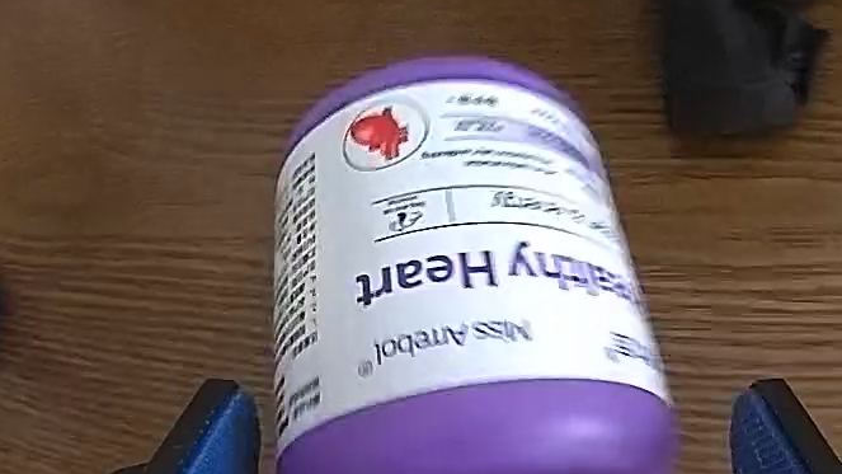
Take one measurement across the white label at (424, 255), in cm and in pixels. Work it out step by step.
Real size ≈ 5.4 cm
Endpoints: (275, 274), (618, 231)
Size in pixels = √((618 − 275)² + (274 − 231)²) = 346 px
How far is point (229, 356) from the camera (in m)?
0.174
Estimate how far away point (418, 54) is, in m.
0.230
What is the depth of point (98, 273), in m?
0.194
